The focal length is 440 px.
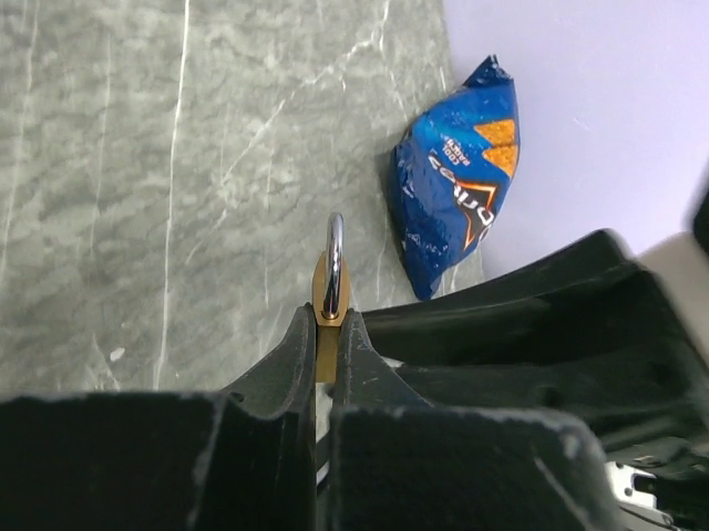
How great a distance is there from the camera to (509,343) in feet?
0.596

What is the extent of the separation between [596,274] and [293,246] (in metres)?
0.222

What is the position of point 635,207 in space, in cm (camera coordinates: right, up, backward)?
(35.8, 7.7, -54.5)

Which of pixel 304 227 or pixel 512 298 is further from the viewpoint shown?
pixel 304 227

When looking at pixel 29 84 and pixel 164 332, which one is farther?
pixel 164 332

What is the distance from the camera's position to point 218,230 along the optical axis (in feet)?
0.923

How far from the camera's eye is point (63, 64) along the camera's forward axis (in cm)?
21.3

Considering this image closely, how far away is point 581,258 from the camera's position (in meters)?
0.168

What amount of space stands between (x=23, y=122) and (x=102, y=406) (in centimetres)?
22.6

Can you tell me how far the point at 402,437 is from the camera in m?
0.032

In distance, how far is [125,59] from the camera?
23.7 centimetres

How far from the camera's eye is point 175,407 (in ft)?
0.110

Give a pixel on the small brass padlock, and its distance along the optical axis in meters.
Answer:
[329,290], 0.137 meters

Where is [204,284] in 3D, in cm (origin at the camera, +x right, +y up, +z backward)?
(-9.3, -1.0, -27.2)

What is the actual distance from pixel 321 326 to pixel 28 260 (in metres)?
0.160

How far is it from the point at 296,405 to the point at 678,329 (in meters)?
0.137

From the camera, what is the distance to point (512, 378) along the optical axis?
14.8 cm

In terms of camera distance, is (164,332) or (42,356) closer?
(42,356)
